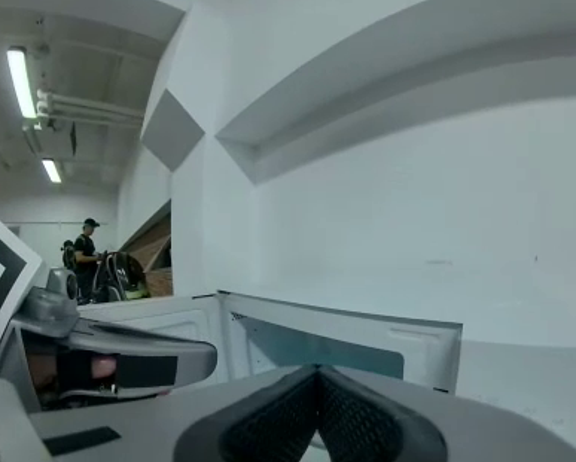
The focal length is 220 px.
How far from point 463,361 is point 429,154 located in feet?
1.343

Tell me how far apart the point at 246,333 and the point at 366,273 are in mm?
281

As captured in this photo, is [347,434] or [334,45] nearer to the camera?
[347,434]

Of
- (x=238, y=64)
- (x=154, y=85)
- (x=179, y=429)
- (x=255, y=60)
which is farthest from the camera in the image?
(x=154, y=85)

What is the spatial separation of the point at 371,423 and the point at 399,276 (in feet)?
1.345

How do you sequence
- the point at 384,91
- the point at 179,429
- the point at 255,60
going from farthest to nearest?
the point at 255,60 > the point at 384,91 > the point at 179,429

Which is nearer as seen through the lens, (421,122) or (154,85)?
(421,122)

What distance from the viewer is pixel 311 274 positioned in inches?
23.08

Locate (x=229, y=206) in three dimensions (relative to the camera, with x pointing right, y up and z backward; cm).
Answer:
(-18.8, 8.0, -73.2)

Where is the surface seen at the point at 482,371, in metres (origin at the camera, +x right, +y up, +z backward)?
(0.105, -0.077, -0.081)

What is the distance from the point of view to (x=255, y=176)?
799 millimetres

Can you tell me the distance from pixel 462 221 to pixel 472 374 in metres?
0.338

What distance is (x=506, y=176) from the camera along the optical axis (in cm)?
27.5

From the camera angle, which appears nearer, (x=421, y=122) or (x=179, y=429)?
(x=179, y=429)

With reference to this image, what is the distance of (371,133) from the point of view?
478 mm

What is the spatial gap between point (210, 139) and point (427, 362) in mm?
795

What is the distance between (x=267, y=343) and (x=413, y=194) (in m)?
0.408

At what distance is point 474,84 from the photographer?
0.311 metres

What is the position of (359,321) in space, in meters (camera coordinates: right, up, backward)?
(0.060, -0.077, -0.175)

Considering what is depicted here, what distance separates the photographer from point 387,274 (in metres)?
0.432

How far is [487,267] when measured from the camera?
29.2 centimetres

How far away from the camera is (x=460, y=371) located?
0.091 meters

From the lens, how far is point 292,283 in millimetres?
636
